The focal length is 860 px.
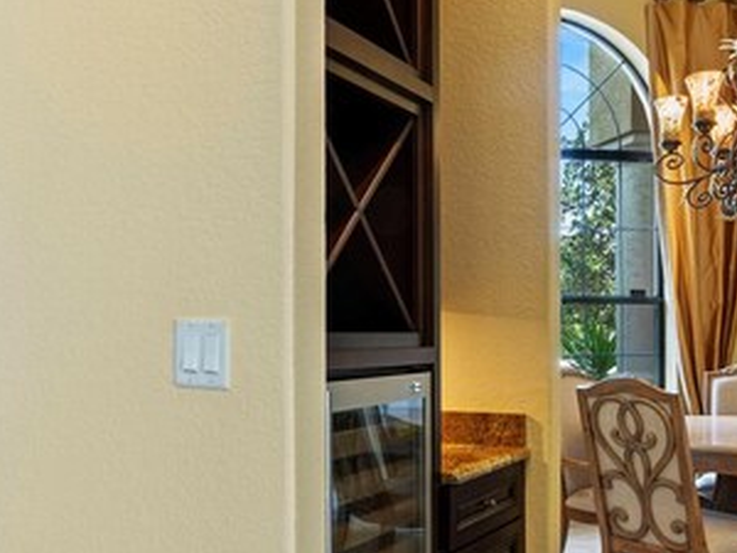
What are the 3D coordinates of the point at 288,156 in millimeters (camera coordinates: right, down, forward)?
(-136, -196, 1431)

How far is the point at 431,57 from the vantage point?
87.9 inches

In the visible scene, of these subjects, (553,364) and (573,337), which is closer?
(553,364)

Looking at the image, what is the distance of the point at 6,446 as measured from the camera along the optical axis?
166cm

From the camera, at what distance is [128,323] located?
61.1 inches

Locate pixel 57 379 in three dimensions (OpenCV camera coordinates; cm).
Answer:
(-61, 20, 161)

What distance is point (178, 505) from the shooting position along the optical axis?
1.48 meters

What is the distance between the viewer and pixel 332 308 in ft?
6.91

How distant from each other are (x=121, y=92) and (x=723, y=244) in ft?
16.8

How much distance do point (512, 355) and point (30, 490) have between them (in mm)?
1474

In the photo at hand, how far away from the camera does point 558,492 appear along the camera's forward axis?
103 inches

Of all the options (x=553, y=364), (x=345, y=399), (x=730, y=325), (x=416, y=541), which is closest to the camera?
(x=345, y=399)

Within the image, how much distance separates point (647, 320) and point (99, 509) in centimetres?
530

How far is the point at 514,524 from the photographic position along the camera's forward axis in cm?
248

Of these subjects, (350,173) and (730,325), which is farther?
(730,325)

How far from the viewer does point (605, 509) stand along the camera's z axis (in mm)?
3504

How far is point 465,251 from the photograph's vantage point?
270 cm

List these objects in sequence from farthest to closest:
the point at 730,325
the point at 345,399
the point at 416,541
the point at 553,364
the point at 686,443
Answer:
the point at 730,325 > the point at 686,443 > the point at 553,364 > the point at 416,541 > the point at 345,399

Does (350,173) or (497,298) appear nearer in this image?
(350,173)

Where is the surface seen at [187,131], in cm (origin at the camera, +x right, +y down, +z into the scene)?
(-32, -26, 152)

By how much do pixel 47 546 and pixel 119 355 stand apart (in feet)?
1.41

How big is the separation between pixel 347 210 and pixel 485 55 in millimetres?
963

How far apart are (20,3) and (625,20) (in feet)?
16.7
